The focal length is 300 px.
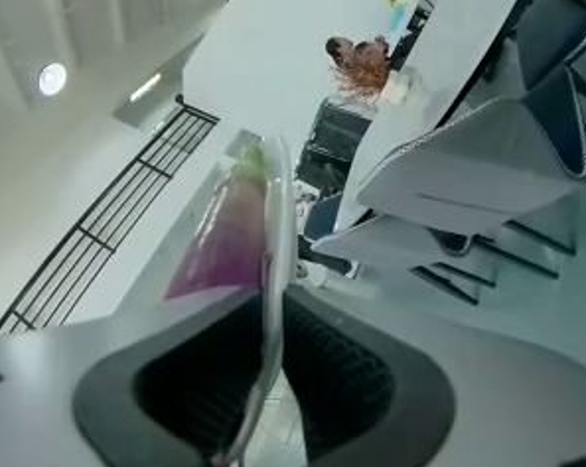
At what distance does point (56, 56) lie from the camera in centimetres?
426.1

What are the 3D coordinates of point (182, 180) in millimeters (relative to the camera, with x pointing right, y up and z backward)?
(-1912, 863, -4901)

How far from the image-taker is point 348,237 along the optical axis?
0.891m

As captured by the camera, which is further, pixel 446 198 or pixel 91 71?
pixel 91 71

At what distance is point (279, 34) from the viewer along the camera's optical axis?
3.631 meters

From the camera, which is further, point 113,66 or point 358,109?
point 113,66

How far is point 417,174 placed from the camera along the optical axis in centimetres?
54.9

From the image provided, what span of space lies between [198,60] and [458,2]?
5037mm

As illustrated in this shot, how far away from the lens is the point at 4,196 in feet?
12.794

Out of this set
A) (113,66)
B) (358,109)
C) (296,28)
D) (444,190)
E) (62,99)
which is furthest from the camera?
(113,66)

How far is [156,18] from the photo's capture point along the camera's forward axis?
611.5 cm

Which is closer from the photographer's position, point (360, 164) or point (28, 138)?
point (360, 164)

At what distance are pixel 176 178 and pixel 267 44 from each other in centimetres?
273.0

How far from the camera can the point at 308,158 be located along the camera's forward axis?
4640 mm

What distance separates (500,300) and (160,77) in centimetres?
734.9

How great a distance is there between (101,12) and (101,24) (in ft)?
0.930

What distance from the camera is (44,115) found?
458.4 centimetres

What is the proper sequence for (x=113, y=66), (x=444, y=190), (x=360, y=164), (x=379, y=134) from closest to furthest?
(x=444, y=190), (x=379, y=134), (x=360, y=164), (x=113, y=66)

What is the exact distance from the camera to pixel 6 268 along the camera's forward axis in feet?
11.785

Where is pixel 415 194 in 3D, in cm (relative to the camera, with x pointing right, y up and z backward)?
(26.7, 7.7, -62.8)

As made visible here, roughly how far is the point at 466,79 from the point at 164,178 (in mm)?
5226

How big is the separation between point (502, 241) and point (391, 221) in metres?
0.870

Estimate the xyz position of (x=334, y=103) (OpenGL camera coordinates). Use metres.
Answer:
(0.644, 1.911, -4.124)
